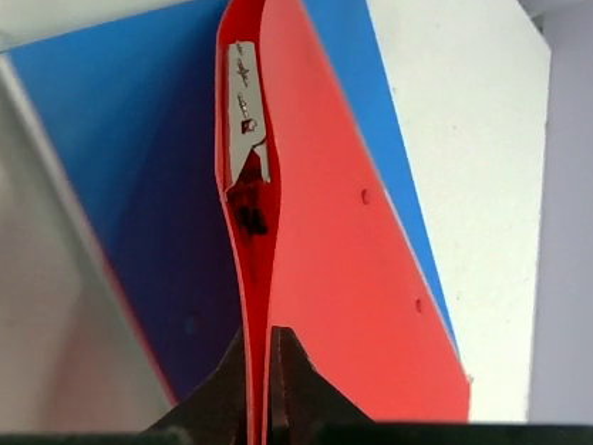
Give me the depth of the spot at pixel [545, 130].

0.618 m

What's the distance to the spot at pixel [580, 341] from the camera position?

0.551 m

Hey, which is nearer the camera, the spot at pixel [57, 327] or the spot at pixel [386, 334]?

The spot at pixel [57, 327]

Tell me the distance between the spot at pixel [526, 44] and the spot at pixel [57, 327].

0.541 m

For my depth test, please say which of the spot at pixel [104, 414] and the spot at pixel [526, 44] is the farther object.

The spot at pixel [526, 44]

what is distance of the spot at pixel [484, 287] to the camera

0.482 m

